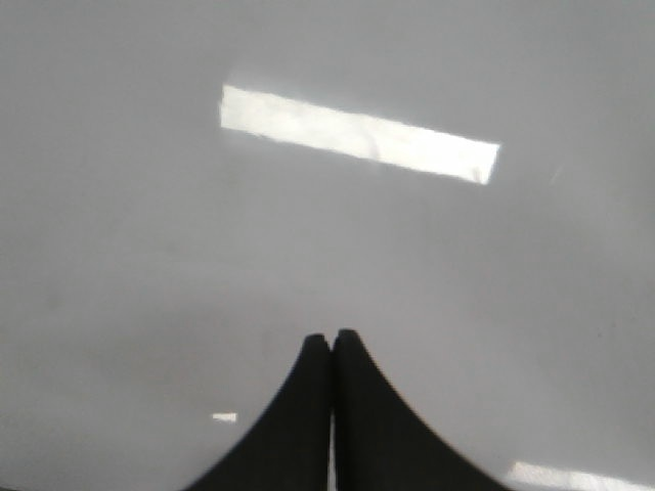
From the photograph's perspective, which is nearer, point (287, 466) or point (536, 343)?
point (287, 466)

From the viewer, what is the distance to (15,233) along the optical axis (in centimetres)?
18.8

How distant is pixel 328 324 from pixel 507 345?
75 mm

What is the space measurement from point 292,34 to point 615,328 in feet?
0.624

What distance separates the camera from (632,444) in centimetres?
20.2

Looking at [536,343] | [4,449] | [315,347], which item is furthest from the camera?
[536,343]

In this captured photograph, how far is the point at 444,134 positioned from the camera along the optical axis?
0.225 meters

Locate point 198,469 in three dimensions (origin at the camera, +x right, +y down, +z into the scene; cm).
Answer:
(-4.7, 8.3, 17.8)

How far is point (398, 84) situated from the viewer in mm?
229

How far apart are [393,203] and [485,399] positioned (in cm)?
8.7

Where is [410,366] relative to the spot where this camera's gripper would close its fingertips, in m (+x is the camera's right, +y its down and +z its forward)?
(0.031, 0.021, 0.083)

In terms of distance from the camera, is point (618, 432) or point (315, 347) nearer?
point (315, 347)

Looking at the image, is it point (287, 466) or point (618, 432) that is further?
point (618, 432)

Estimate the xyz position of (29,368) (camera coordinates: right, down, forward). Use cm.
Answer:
(-10.7, 4.7, 17.8)

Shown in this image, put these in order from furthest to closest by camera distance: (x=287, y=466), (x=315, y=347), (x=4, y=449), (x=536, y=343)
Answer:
1. (x=536, y=343)
2. (x=4, y=449)
3. (x=315, y=347)
4. (x=287, y=466)

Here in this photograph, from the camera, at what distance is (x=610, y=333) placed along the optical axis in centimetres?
21.3

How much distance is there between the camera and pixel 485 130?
0.230 meters

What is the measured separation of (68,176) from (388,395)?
16.5cm

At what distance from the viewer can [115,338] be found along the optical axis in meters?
0.183

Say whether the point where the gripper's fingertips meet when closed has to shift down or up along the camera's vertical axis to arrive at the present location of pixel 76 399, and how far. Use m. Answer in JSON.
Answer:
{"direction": "down", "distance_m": 0.026}

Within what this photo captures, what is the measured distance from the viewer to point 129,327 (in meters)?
0.185

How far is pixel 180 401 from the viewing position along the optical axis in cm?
18.4

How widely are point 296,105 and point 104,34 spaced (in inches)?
3.37

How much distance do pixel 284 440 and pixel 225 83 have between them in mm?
175

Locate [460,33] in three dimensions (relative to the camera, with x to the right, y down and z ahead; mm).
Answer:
(62, -97, 243)

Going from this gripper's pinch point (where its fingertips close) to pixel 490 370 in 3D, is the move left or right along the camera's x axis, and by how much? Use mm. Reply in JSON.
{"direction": "right", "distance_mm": 64}

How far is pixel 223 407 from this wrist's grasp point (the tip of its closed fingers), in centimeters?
8.5
